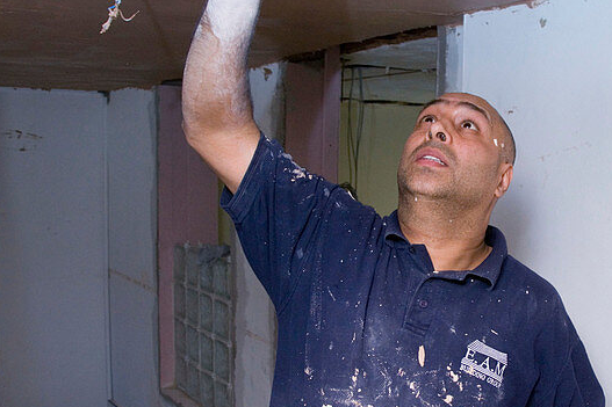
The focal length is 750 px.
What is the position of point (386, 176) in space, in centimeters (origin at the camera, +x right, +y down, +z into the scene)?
(46, -15, 422)

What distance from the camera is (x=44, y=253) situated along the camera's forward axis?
4422 millimetres

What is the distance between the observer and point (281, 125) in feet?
9.32

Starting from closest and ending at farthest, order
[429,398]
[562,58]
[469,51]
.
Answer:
[429,398], [562,58], [469,51]

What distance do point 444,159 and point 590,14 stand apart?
483 millimetres

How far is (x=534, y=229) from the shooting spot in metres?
1.65

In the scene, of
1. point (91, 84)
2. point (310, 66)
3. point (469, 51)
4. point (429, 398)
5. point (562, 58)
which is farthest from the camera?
point (91, 84)

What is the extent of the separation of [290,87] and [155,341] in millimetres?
1736

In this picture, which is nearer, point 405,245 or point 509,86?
point 405,245

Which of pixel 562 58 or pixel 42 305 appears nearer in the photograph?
pixel 562 58

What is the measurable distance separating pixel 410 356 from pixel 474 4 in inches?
34.7

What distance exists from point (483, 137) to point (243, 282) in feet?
6.25

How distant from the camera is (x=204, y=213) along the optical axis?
3.85 metres

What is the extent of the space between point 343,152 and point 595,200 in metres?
2.66

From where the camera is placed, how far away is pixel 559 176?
1.57 meters

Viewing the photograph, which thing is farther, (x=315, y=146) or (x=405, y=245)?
(x=315, y=146)

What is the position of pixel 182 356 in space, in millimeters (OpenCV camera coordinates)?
(-591, 758, 3784)

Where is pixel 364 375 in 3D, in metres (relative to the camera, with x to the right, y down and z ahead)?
(0.10, 0.30, 1.29)

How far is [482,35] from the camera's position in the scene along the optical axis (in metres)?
1.81

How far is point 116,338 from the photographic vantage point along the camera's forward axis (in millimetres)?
4460

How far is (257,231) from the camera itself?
140 centimetres

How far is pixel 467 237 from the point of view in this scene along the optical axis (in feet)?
4.64

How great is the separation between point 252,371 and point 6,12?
1629 mm
